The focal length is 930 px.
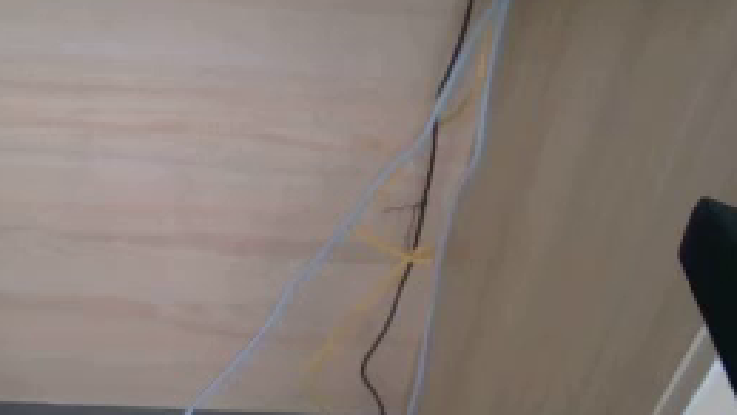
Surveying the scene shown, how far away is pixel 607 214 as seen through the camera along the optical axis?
0.663 m

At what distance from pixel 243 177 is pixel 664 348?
550 mm

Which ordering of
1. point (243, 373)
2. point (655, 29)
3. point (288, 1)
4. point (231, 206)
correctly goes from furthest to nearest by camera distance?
1. point (243, 373)
2. point (231, 206)
3. point (288, 1)
4. point (655, 29)

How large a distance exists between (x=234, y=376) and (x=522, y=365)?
503mm

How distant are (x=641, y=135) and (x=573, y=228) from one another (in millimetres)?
117

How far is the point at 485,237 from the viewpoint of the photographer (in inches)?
36.57

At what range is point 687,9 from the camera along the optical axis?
0.576 meters

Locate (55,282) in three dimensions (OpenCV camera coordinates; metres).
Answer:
(-0.376, 0.090, 1.085)

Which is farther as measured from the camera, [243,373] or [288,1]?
[243,373]

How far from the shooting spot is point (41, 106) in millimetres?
931

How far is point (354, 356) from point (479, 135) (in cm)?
36.7

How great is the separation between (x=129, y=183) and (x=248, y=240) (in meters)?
0.152

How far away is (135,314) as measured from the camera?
1.125m

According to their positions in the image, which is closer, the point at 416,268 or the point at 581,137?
the point at 581,137

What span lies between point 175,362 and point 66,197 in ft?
0.950

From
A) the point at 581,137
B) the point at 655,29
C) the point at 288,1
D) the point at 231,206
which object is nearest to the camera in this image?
the point at 655,29

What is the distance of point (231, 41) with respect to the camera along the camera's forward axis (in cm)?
90.8

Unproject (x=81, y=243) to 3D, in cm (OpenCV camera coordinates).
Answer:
(-33.3, 4.1, 104.9)

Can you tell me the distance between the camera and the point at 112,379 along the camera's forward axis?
1198 millimetres

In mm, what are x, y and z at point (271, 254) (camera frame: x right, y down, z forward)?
(-115, 55, 1080)

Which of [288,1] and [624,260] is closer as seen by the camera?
[624,260]

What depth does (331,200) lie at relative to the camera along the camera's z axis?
1038 mm

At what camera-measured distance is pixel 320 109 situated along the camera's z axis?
96.3 centimetres
